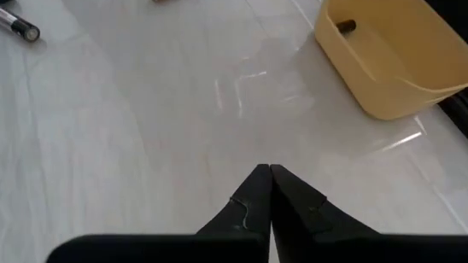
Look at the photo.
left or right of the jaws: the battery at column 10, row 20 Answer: left
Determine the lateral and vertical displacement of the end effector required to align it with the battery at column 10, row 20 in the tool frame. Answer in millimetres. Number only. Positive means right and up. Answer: -197, 59
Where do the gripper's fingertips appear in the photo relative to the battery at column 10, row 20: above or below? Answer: Below.
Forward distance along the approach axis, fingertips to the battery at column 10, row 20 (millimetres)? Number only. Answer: 141
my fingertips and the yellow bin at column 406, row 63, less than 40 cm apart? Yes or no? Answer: Yes.
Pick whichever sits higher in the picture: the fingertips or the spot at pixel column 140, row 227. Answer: The fingertips.
